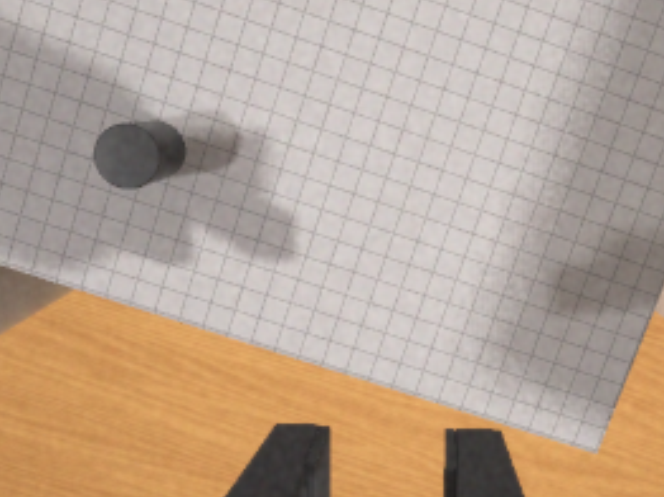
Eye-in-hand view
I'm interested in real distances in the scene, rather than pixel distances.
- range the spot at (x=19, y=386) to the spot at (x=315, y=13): 124.5 cm
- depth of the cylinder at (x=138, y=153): 19.6 cm
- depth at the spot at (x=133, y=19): 21.1 cm
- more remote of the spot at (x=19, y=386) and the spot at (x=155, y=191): the spot at (x=19, y=386)
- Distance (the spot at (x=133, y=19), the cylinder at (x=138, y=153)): 4.9 cm
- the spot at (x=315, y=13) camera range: 20.6 cm
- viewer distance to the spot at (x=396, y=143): 21.3 cm
